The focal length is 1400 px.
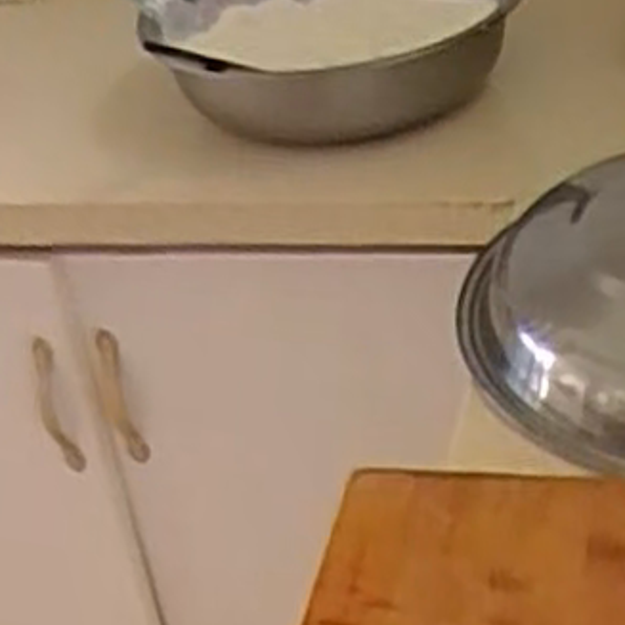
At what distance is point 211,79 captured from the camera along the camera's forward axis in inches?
39.26

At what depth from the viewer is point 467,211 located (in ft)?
3.14

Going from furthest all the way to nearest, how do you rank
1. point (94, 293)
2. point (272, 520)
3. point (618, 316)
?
point (272, 520), point (94, 293), point (618, 316)

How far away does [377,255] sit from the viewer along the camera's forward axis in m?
1.00

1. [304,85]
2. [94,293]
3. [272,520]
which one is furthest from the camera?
[272,520]

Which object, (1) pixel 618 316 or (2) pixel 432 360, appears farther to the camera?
(2) pixel 432 360

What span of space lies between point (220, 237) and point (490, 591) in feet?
1.52

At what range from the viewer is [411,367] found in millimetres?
1078

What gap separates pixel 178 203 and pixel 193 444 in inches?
9.49

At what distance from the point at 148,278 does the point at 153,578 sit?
1.204ft

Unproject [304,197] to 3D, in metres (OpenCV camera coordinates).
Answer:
(-0.005, -0.083, 1.008)

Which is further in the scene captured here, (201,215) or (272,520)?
(272,520)

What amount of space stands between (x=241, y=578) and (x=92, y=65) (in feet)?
1.61

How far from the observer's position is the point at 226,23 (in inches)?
45.79

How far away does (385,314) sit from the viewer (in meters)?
1.04

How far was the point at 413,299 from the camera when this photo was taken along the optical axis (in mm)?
1028

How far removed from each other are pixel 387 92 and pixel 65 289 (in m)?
0.32

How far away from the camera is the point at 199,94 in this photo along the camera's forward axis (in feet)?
3.40

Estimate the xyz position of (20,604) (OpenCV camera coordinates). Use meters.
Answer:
(-0.290, 0.289, 1.410)

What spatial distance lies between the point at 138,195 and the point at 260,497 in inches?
12.20

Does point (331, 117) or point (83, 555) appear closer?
point (331, 117)

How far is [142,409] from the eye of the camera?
1171mm

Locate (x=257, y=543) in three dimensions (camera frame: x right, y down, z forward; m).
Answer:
(-0.049, 0.204, 1.251)
